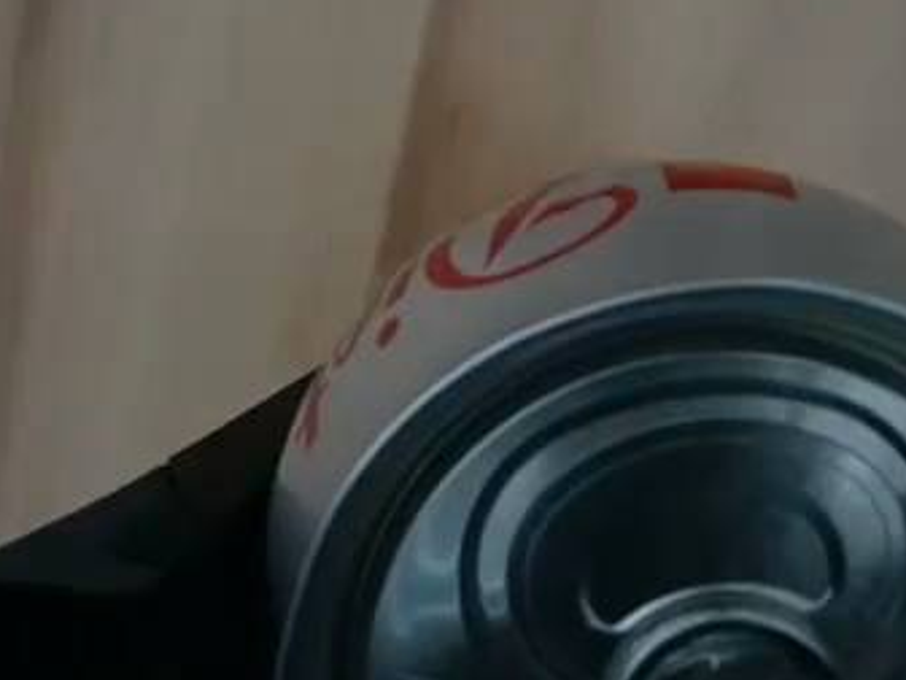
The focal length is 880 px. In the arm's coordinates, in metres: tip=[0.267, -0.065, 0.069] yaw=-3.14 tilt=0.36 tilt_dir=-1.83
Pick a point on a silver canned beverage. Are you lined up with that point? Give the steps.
Silver canned beverage: at (699, 487)
Going straight down, the gripper lands at: (633, 403)
Error right in the image ≈ -0.002 m
Error up in the image ≈ 0.001 m
Image right, in the arm's axes = (cos(yaw), sin(yaw)) = (cos(-3.14), sin(-3.14)) = (-1.000, -0.002)
Image up, in the arm's axes = (-sin(yaw), cos(yaw)) = (0.002, -1.000)
Move = error right * image right + error up * image up = -0.002 * (-1.000, -0.002) + 0.001 * (0.002, -1.000) = (0.002, -0.001) m
Target = tip + move = (0.267, -0.065) + (0.002, -0.001) = (0.269, -0.066) m
Distance to move = sqrt(0.002^2 + (-0.001)^2) = 0.002 m
Lined up (within 0.02 m)? 0.002 < 0.02, so yes
